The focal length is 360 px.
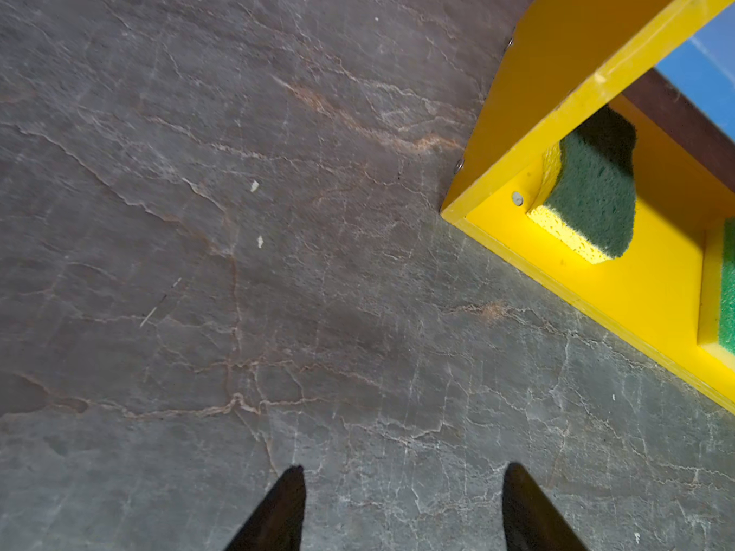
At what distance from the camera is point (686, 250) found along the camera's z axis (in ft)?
0.928

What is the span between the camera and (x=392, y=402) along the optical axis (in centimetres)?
19.5

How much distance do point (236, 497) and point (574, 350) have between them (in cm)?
21.6

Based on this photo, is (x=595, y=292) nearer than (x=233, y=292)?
No

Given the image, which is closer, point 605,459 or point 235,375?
point 235,375

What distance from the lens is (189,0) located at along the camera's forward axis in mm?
218

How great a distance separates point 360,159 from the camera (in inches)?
8.88

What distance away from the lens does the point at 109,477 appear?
0.512 ft

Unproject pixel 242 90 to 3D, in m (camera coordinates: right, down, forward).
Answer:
(-0.069, -0.097, 0.214)

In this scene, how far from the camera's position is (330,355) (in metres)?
0.192

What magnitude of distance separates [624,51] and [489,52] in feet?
0.656

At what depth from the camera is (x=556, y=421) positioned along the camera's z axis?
0.221 meters

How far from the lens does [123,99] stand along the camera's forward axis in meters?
0.195

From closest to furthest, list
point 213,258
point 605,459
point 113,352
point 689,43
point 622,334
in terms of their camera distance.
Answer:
point 689,43 → point 113,352 → point 213,258 → point 605,459 → point 622,334

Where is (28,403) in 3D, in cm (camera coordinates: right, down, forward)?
(-13.0, 4.6, 15.5)

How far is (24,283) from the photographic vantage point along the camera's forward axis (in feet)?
0.540

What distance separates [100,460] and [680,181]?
440 mm

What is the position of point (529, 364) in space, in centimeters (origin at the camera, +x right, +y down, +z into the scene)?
(10.4, 5.3, 22.5)

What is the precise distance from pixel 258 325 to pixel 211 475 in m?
0.063

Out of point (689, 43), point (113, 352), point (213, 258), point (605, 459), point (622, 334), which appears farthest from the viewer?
point (622, 334)

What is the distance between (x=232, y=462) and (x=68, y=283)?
100 mm

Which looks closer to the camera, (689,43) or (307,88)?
(689,43)

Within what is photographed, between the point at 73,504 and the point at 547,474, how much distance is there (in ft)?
0.751
